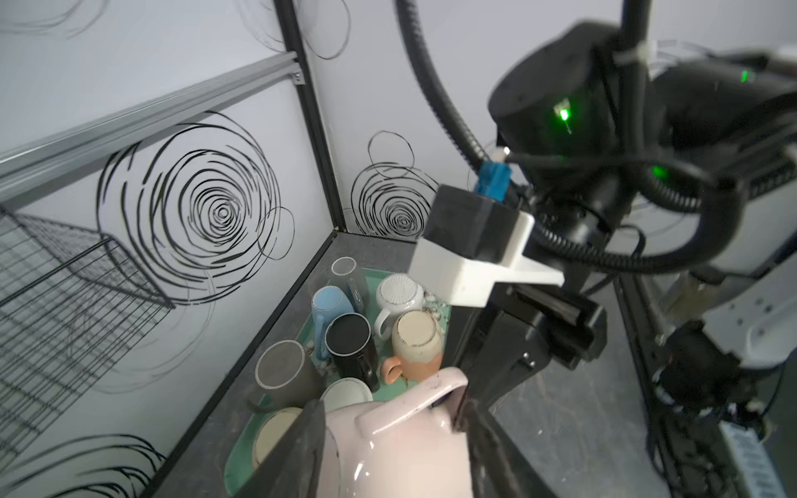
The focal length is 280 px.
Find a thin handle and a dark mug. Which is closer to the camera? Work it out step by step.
Thin handle: at (449, 379), depth ≈ 17.4 cm
Dark mug: at (350, 341), depth ≈ 46.0 cm
Compare the depths: 17.4 < 46.0
Closer to the camera: thin handle
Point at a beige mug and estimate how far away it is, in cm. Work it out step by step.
Location: (416, 336)
Opposite edges: (407, 379), (426, 312)
Size in the image = sqrt((426 - 407)^2 + (379 - 312)^2) = 70 px
Physical size ≈ 11.7 cm
Depth = focal length * physical size / size in the image = 280 * 11.7 / 70 = 46.8 cm
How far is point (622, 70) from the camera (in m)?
0.13
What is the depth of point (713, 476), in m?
0.37
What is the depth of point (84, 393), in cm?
37.3
